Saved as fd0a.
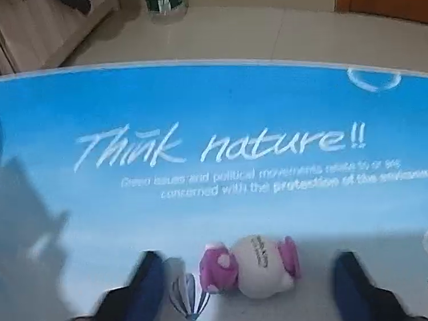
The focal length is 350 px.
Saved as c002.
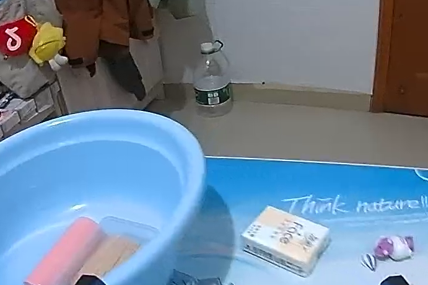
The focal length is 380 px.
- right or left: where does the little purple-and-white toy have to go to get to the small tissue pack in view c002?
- Left.
